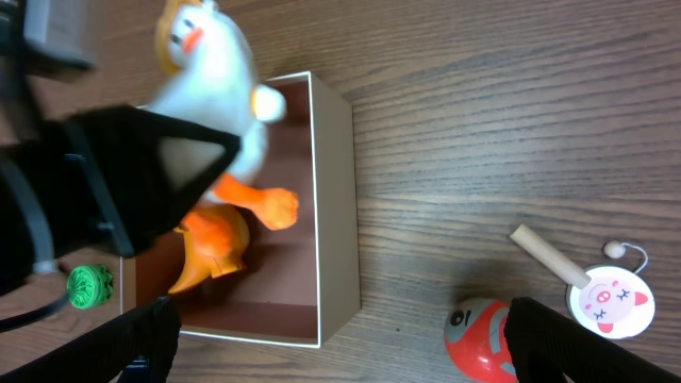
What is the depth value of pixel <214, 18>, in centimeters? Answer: Approximately 22.0 cm
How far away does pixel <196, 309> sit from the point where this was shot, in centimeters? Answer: Approximately 33.3 cm
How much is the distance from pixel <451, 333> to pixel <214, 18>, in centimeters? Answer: Approximately 26.5 cm
